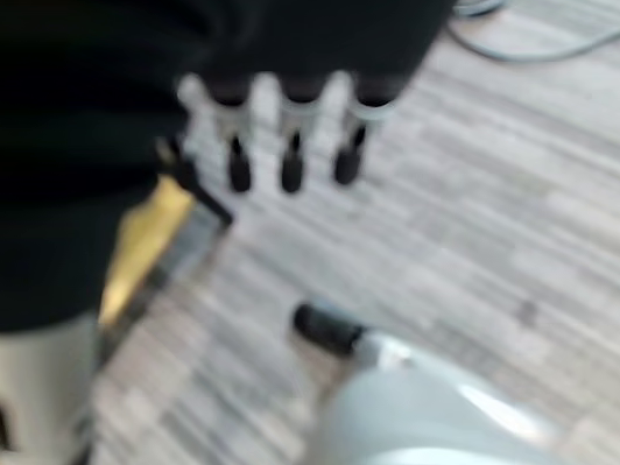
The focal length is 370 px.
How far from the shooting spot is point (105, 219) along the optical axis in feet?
0.210

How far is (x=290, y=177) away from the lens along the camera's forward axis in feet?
0.557

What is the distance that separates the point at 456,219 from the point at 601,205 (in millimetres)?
204

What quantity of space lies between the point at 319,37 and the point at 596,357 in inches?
25.26

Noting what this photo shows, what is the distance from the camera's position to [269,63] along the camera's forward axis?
0.088 metres

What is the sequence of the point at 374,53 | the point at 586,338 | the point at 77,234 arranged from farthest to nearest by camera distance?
the point at 586,338
the point at 374,53
the point at 77,234

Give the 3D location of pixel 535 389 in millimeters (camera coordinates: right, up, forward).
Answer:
(312, -220, 538)

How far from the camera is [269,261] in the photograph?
0.651 m

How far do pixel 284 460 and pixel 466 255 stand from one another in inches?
16.75

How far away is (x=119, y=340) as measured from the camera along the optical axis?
0.637m

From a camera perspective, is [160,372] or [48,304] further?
[160,372]

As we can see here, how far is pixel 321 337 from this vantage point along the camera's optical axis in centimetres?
57.6

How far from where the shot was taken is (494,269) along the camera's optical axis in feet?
1.958

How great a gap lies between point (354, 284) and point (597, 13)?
64.5 cm

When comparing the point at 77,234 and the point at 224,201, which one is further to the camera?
the point at 224,201

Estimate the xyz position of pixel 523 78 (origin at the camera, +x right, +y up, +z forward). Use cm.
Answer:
(36.8, 26.6, 69.2)

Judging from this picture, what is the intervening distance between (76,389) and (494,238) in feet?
2.072

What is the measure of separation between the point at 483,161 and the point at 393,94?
0.605 metres

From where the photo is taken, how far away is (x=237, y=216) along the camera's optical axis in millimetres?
690

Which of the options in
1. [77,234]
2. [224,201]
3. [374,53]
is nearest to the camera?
[77,234]

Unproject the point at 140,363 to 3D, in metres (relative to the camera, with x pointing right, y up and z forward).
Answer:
(-0.301, -0.232, 0.619)

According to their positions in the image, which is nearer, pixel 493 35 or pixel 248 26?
pixel 248 26

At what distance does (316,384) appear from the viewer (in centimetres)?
57.7
